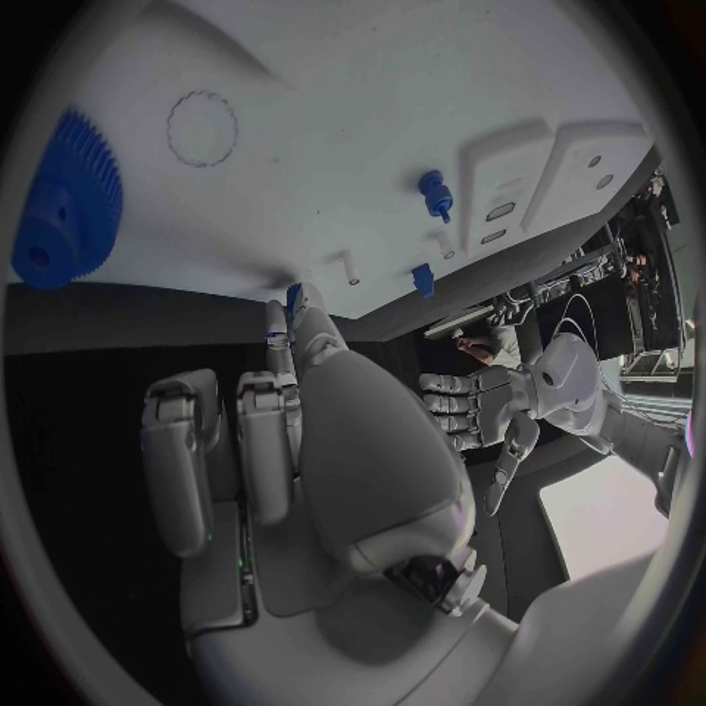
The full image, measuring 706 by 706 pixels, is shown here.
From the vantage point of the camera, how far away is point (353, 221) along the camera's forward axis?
10.2cm

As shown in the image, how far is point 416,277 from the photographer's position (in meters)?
0.182

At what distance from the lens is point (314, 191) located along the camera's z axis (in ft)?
0.247

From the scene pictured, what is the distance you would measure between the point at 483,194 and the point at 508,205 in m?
0.034

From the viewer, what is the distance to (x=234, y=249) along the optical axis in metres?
0.089

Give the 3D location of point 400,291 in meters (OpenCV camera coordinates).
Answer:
(0.068, -0.061, 0.241)

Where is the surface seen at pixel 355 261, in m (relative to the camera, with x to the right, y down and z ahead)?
(0.006, -0.055, 0.143)

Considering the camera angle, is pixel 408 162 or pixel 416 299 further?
pixel 416 299

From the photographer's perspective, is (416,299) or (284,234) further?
(416,299)

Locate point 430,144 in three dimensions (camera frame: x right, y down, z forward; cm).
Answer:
(3.6, -7.2, 6.3)

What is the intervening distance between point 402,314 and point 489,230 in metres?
0.252

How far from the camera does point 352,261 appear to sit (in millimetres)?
131

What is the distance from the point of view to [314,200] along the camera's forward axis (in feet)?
0.262

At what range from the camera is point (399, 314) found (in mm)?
367

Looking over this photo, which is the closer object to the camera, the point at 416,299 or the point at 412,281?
the point at 412,281

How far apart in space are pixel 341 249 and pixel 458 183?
0.080m

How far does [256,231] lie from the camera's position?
0.084 m

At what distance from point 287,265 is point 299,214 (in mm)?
40

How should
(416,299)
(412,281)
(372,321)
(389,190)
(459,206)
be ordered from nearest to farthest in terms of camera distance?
(389,190) < (459,206) < (412,281) < (416,299) < (372,321)

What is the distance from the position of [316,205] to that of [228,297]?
9.9 centimetres

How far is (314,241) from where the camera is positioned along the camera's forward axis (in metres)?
0.108

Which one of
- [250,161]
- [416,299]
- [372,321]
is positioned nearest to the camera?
[250,161]

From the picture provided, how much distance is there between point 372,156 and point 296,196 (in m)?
0.035
